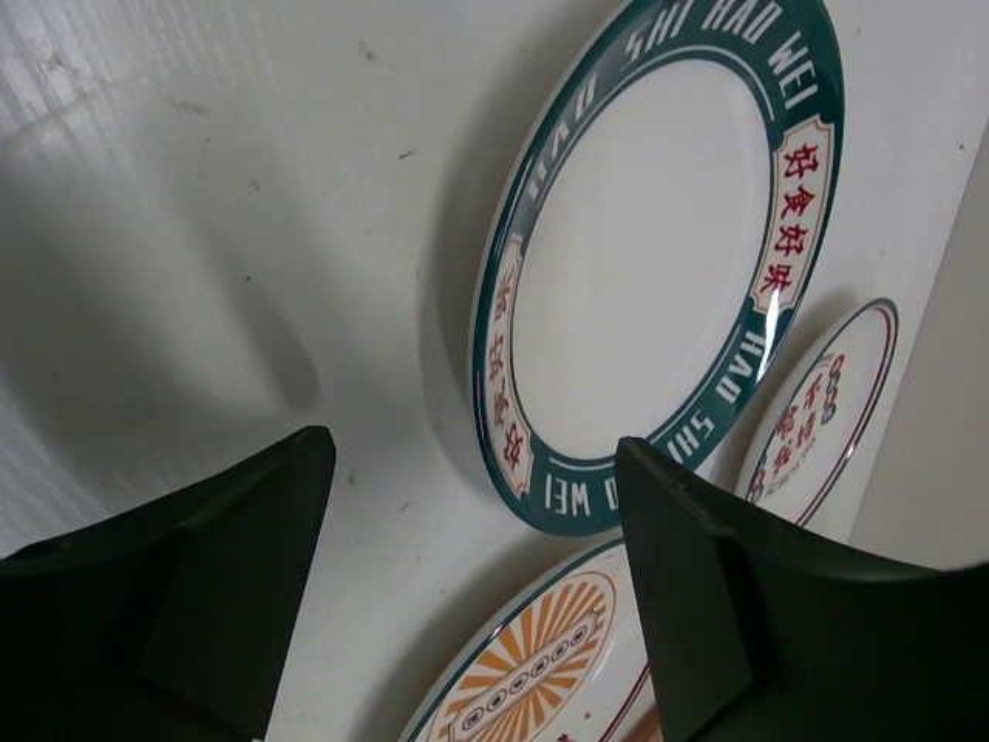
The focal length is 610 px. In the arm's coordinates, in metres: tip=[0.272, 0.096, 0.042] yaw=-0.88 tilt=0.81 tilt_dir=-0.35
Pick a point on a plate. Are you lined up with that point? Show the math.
Plate: pixel (657, 232)
Spot straight below the gripper: (396, 394)
Offset right in the image ≈ 0.111 m
Offset up in the image ≈ 0.026 m
Image right, in the arm's axes = (cos(yaw), sin(yaw)) = (cos(-0.88), sin(-0.88)) = (0.637, -0.771)
Image up, in the arm's axes = (-sin(yaw), cos(yaw)) = (0.771, 0.637)
Move = offset right * image right + offset up * image up = 0.111 * (0.637, -0.771) + 0.026 * (0.771, 0.637) = (0.091, -0.069) m
New position = tip + move = (0.272, 0.096) + (0.091, -0.069) = (0.363, 0.027) m
Distance to move = sqrt(0.091^2 + (-0.069)^2) = 0.114 m
Lined up (within 0.02 m)? 0.114 >= 0.02, so no
